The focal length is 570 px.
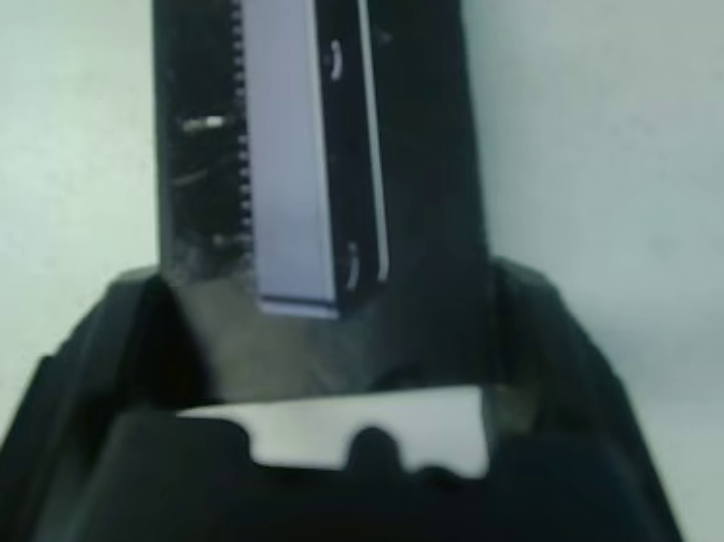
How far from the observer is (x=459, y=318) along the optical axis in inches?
3.95

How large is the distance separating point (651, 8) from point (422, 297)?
97mm

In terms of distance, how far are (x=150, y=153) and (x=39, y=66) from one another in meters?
0.03

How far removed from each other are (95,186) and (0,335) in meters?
0.04

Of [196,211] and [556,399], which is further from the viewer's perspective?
[196,211]

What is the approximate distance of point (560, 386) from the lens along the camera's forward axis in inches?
3.18

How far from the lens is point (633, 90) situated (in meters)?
0.14

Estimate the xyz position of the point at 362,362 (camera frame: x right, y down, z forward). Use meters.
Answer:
(0.000, 0.016, 0.097)

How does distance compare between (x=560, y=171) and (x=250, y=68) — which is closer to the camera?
(x=250, y=68)

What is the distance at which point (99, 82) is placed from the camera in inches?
5.40

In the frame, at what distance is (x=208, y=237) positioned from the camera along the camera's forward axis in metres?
0.10

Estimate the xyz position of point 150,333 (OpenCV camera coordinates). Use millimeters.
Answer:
(-36, 11, 94)

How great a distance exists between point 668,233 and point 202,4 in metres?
0.12

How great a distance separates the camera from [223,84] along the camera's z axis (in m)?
0.11

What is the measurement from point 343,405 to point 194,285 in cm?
5.0

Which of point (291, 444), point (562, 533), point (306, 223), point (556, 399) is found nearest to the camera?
point (562, 533)

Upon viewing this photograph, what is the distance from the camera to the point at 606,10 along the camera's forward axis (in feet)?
0.47

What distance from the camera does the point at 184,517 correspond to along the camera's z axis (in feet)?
0.15

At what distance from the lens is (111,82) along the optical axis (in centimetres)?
13.7

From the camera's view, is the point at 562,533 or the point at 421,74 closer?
the point at 562,533

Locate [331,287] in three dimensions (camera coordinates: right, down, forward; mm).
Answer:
(-5, 3, 97)

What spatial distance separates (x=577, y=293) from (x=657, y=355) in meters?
0.03

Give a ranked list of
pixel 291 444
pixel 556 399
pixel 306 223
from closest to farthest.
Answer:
pixel 556 399
pixel 306 223
pixel 291 444
